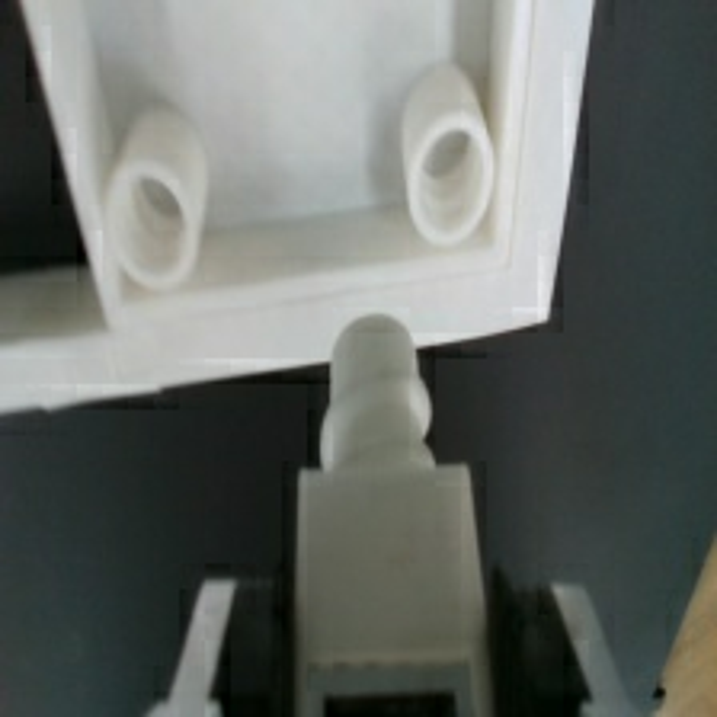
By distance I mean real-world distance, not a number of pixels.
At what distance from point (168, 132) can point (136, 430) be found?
10.7 cm

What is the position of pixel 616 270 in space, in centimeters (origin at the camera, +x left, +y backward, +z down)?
(-12.6, -25.4, -2.3)

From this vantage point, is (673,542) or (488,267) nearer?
(488,267)

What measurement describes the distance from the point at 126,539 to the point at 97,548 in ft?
0.059

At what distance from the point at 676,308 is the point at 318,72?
19.9 cm

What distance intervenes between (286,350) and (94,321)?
0.081 m

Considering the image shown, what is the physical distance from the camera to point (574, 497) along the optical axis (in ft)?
1.030

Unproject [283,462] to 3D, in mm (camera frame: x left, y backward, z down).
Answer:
(45, -283, 35)

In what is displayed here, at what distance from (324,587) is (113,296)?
0.534 feet

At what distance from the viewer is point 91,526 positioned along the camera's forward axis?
28.9cm

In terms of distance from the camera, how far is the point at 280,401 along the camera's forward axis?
26.7 centimetres

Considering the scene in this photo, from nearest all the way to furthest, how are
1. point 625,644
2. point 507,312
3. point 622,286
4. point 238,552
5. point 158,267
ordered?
1. point 158,267
2. point 507,312
3. point 622,286
4. point 238,552
5. point 625,644

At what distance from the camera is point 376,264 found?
0.210 m

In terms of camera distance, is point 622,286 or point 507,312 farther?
point 622,286

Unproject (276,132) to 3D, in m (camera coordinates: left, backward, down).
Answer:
(0.036, -0.211, -0.052)

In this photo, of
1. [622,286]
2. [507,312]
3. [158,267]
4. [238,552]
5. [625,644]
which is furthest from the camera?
[625,644]

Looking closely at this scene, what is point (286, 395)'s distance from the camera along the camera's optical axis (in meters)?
0.266

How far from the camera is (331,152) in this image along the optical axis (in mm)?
216

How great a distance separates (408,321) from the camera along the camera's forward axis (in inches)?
8.66

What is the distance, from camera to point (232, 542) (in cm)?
30.4

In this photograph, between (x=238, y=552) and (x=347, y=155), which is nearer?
(x=347, y=155)

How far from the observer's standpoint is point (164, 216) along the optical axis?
8.42 inches

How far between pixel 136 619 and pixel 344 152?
0.739ft
